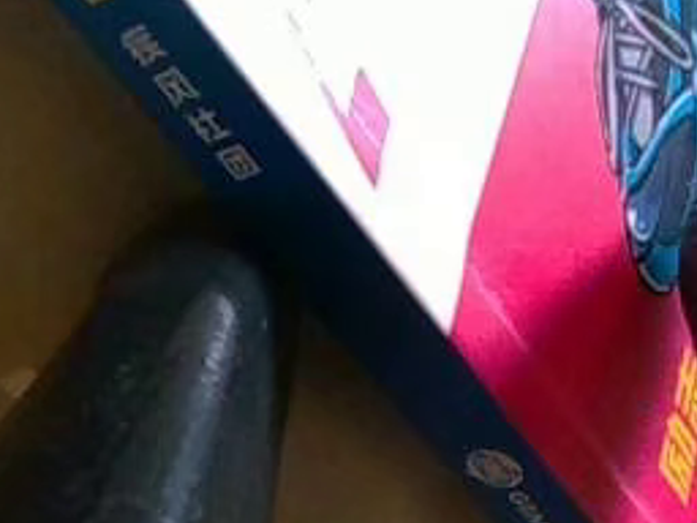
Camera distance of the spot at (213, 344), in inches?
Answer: About 2.9 inches.
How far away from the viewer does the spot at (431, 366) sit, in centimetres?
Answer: About 8.8 centimetres.
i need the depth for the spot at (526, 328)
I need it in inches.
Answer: About 3.6 inches.
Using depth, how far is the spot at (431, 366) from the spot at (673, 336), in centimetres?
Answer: About 3.2 centimetres.
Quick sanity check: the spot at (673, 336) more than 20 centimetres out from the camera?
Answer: No.
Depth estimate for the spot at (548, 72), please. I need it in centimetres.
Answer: About 9.9 centimetres.
